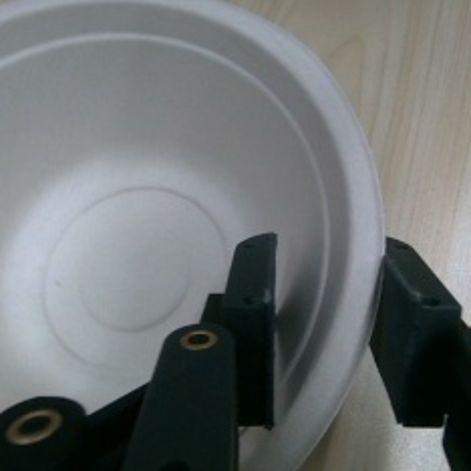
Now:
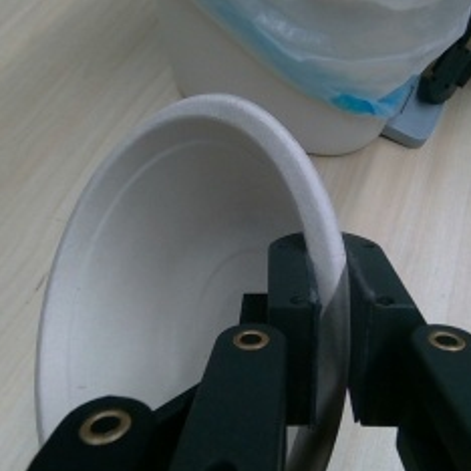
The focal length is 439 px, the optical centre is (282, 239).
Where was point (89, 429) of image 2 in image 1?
on the gripper
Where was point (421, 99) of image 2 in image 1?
out of view
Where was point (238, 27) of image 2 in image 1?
out of view
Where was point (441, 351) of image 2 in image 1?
on the gripper
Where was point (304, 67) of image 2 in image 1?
out of view
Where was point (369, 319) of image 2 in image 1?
on the gripper
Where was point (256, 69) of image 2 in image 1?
out of view
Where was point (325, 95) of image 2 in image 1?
out of view
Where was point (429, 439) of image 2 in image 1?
on the gripper
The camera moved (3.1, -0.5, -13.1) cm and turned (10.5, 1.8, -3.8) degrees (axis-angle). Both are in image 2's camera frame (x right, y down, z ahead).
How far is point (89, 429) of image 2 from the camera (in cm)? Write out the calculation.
Same point in image 1: it moves with the camera, so can't triangulate
Estimated depth ≈ 5.8 cm
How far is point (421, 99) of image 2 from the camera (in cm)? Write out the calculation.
Same point in image 1: out of view, so can't triangulate
Estimated depth ≈ 34.1 cm
